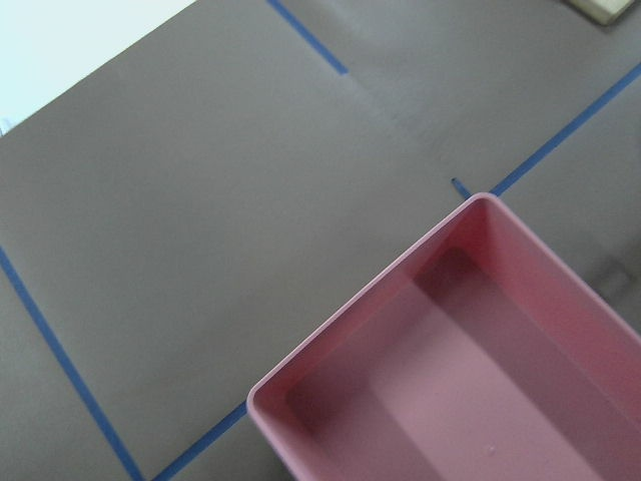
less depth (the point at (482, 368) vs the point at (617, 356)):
the point at (617, 356)
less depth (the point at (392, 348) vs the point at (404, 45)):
the point at (392, 348)
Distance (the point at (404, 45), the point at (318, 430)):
41 cm
